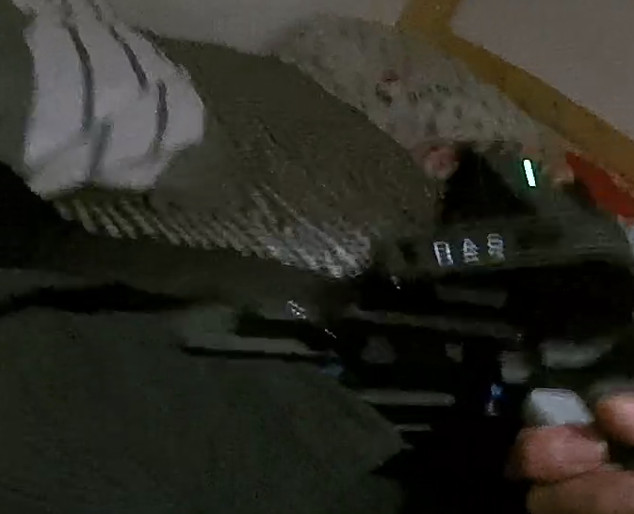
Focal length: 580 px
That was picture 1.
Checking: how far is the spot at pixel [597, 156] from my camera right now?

Roughly 117 centimeters.

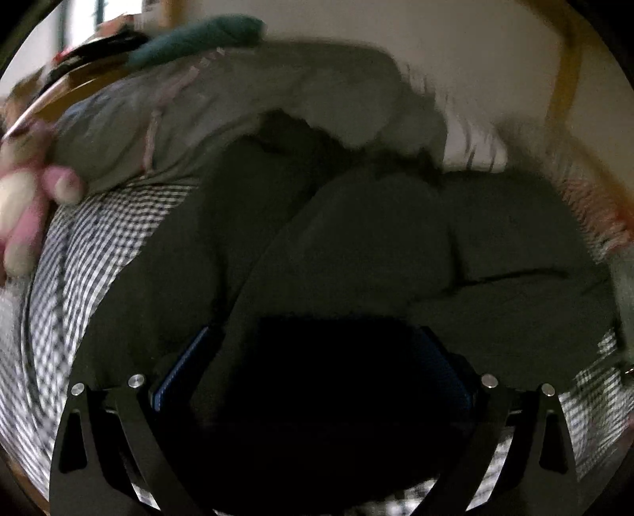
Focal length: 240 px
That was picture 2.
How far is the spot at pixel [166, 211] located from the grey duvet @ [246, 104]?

Roughly 25 centimeters.

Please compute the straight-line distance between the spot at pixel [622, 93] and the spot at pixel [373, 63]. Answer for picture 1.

Roughly 55 centimeters.

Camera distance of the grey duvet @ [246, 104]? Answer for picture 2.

Roughly 37 centimeters.

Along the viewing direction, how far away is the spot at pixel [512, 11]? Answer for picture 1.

Roughly 135 centimeters.

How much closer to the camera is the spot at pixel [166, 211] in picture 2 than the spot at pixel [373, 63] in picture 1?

86 centimeters.

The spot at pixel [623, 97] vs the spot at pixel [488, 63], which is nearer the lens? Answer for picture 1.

The spot at pixel [623, 97].

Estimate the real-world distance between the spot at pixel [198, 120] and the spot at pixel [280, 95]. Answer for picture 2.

Roughly 16 centimeters.

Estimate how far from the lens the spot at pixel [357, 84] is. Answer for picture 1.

Roughly 115 centimeters.

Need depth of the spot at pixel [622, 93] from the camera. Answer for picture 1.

Roughly 114 centimeters.

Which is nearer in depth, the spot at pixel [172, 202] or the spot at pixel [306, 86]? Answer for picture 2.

The spot at pixel [172, 202].

